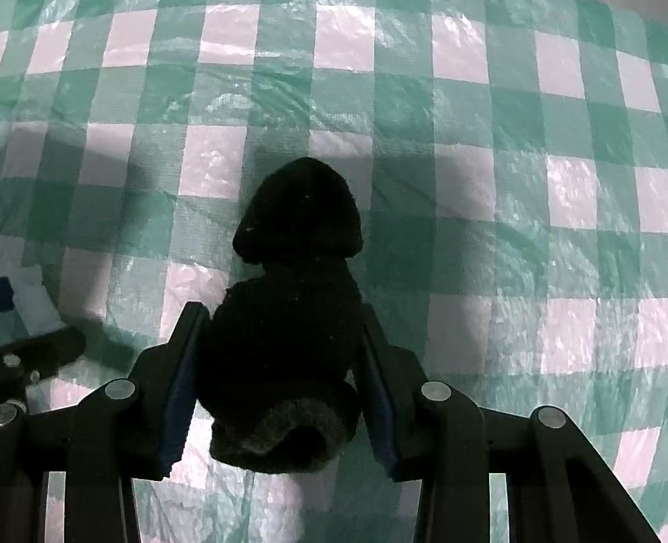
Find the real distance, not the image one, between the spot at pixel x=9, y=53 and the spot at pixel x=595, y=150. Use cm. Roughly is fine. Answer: 36 cm
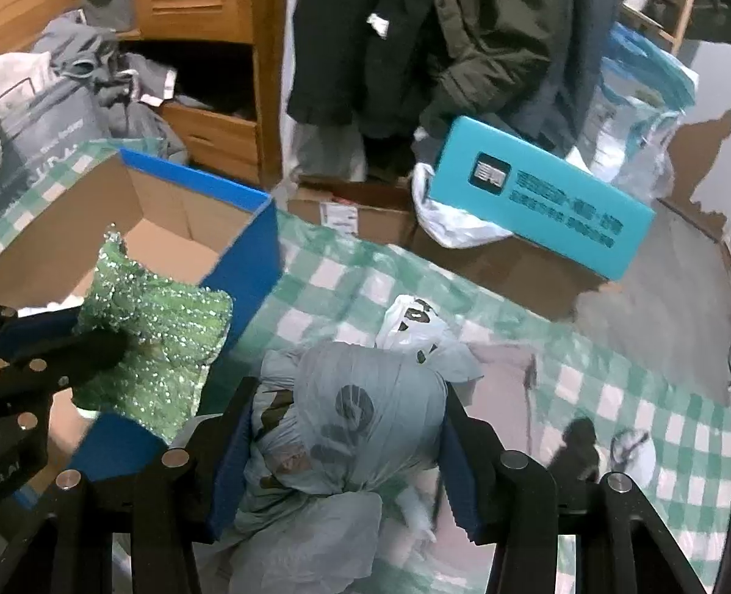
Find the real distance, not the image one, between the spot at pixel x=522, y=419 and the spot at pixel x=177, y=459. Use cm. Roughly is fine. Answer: 29 cm
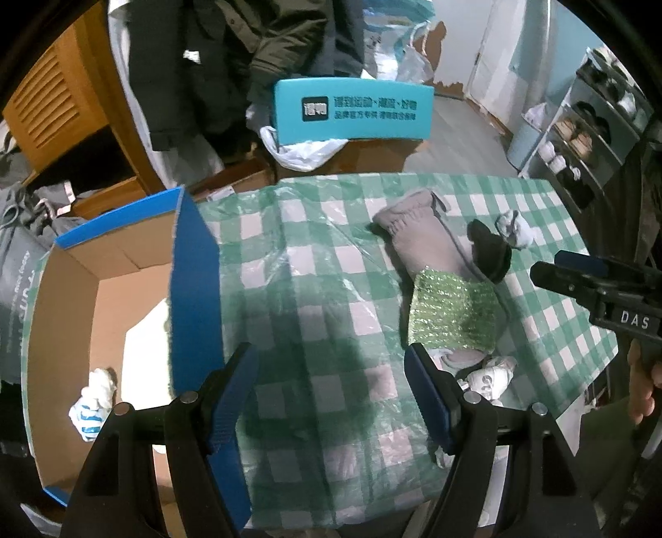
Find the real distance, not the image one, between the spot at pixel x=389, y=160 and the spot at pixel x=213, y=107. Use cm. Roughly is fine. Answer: 43 cm
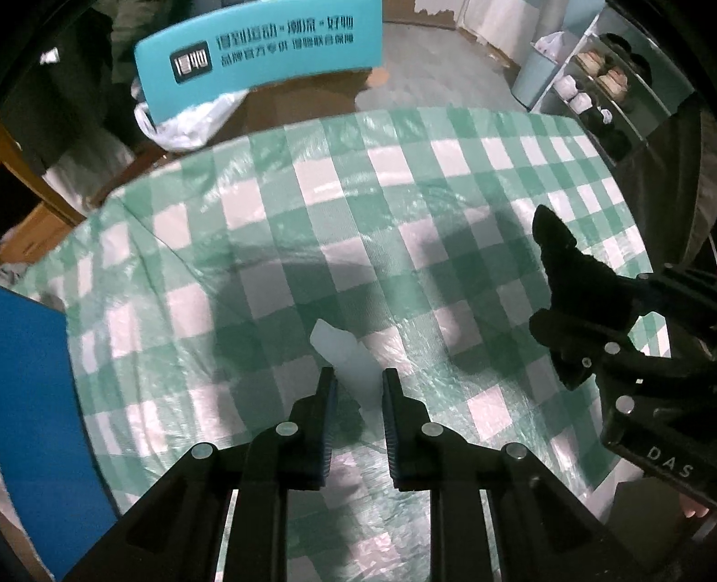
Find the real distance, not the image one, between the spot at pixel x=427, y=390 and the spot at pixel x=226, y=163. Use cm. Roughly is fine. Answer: 22 cm
